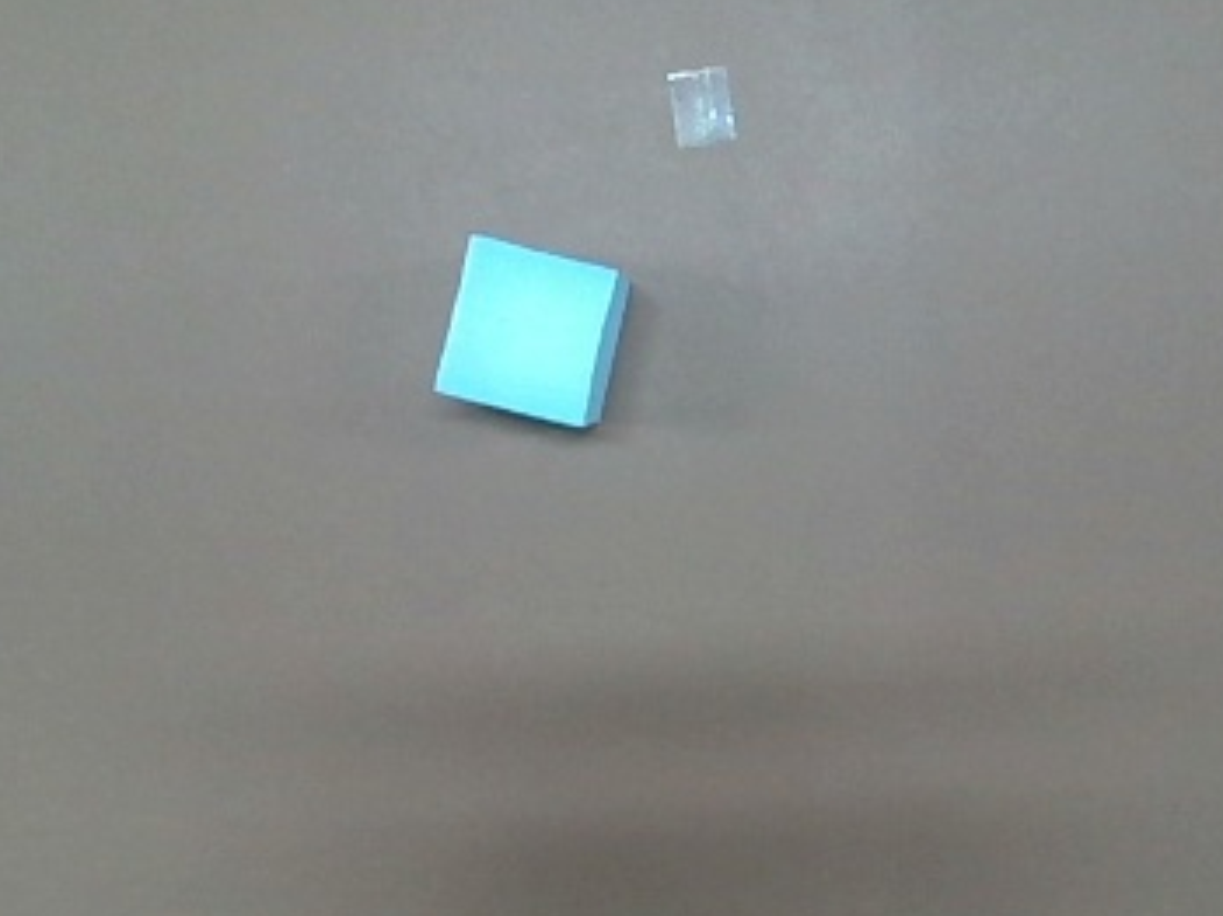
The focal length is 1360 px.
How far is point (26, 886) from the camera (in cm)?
61.1
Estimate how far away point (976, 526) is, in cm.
56.9
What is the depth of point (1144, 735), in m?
0.58
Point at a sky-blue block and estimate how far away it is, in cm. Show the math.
Pixel: (532, 333)
Endpoints: (452, 312), (611, 351)
Span in pixels = sqrt((611 - 452)^2 + (351 - 312)^2) = 164 px
Physical span: about 6.3 cm
Depth = focal length * physical span / span in pixels = 1360 * 6.3 / 164 = 52.2 cm
